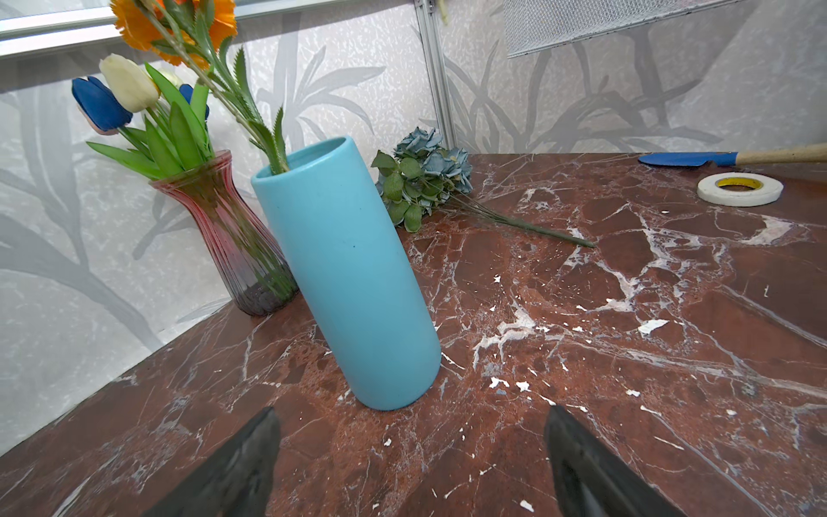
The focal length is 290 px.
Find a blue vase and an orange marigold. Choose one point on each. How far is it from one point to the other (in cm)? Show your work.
Blue vase: pixel (331, 227), depth ≈ 18.6 cm
Orange marigold: pixel (139, 33), depth ≈ 20.1 cm
Difference in the image plane ≈ 18.8 cm
Depth difference = 20.1 - 18.6 = 1.5 cm
Total distance = √(difference in the image plane² + depth difference²) = √(18.8² + 1.5²) = 18.9 cm
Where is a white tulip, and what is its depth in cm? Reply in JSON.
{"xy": [130, 83], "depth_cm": 27.7}
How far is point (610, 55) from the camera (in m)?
0.544
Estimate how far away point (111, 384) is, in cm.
42.8
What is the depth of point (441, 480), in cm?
22.0
